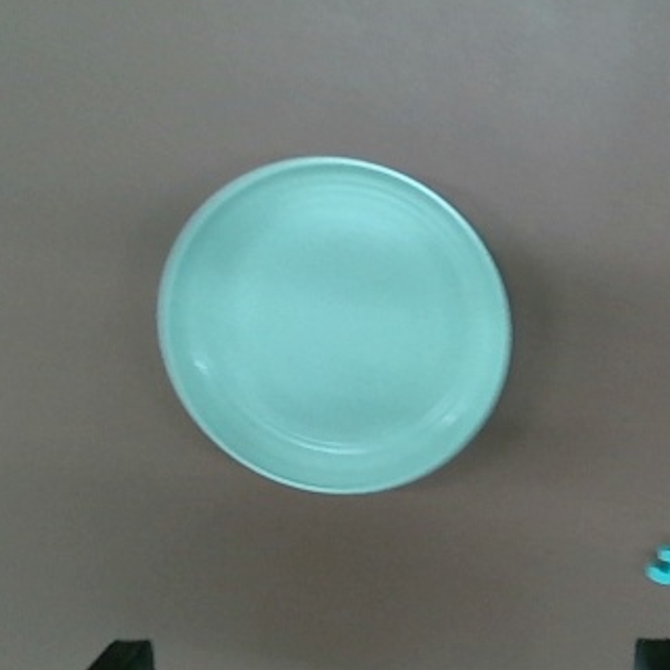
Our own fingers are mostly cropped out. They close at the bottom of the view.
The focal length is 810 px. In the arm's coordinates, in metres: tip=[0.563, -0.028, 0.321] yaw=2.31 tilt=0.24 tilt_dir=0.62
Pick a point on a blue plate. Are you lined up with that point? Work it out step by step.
Blue plate: pixel (338, 319)
Spot straight below the gripper: (445, 280)
Offset right in the image ≈ -0.063 m
Offset up in the image ≈ -0.023 m
Image right, in the arm's axes = (cos(yaw), sin(yaw)) = (cos(2.31), sin(2.31)) = (-0.674, 0.739)
Image up, in the arm's axes = (-sin(yaw), cos(yaw)) = (-0.739, -0.674)
Move = offset right × image right + offset up × image up = -0.063 × (-0.674, 0.739) + (-0.023) × (-0.739, -0.674) = (0.059, -0.031) m
New position = tip + move = (0.563, -0.028) + (0.059, -0.031) = (0.622, -0.059) m
Distance to move = √(0.059² + (-0.031)²) = 0.067 m
Lined up (within 0.02 m)? 0.067 ≥ 0.02, so no
